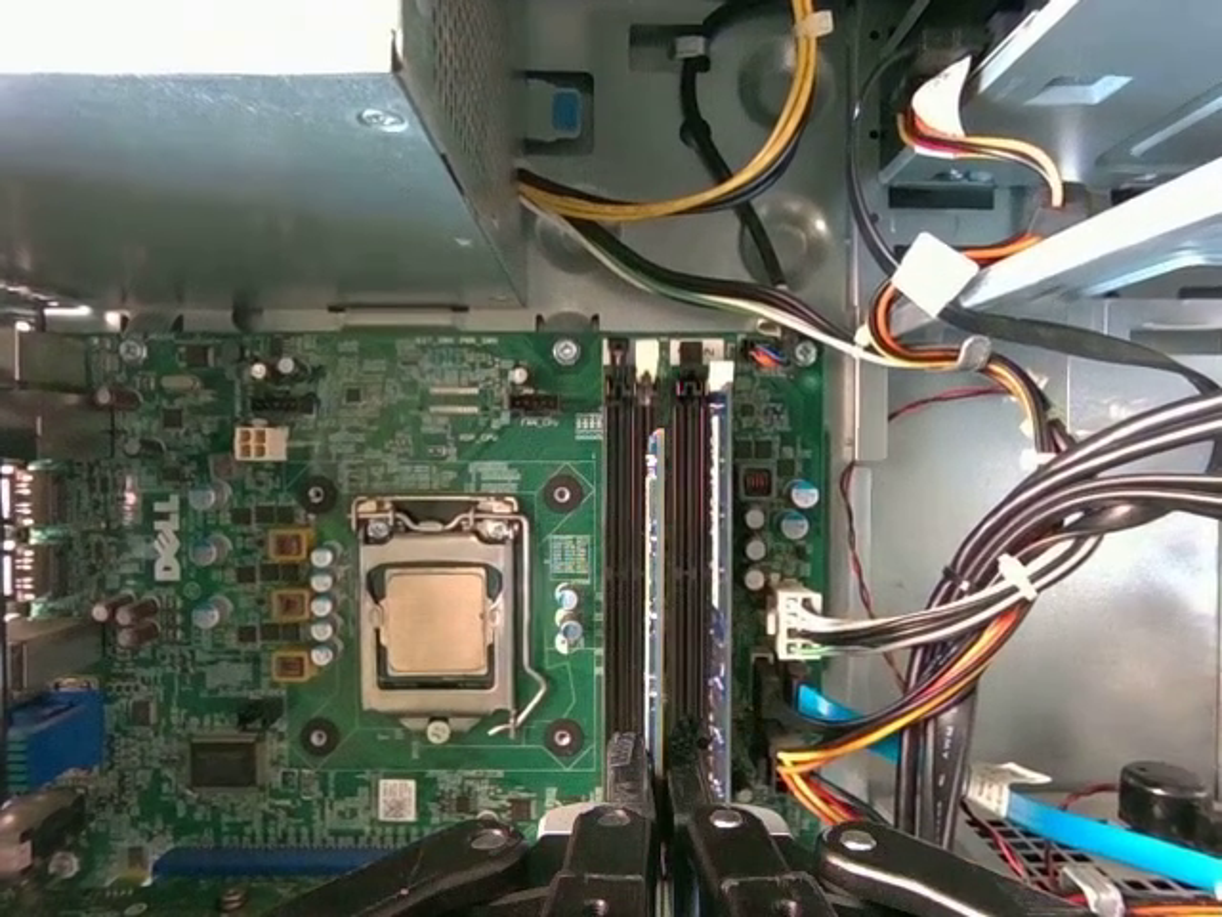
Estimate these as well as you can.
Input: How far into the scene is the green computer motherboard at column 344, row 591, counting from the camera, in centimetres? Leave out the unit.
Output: 22.9
